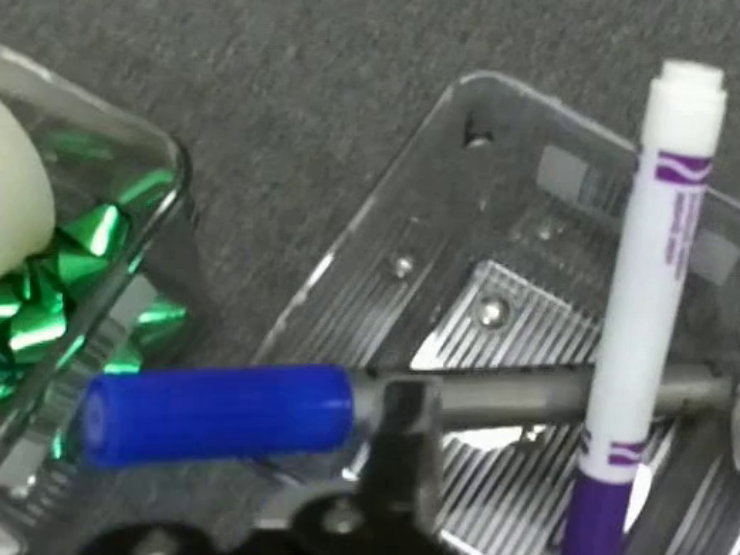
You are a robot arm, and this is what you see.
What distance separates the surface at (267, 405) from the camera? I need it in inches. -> The surface at (267, 405) has a depth from the camera of 7.6 inches.
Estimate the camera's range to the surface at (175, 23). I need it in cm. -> In camera coordinates, the surface at (175, 23) has a depth of 32.8 centimeters.
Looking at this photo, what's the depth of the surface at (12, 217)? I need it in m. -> The distance from the camera to the surface at (12, 217) is 0.254 meters.
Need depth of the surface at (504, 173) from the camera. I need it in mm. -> In this image, the depth of the surface at (504, 173) is roughly 271 millimeters.
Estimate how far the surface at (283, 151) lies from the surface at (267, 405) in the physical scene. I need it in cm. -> The real-world distance between the surface at (267, 405) and the surface at (283, 151) is approximately 13.3 centimeters.
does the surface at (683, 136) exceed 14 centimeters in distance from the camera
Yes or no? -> yes
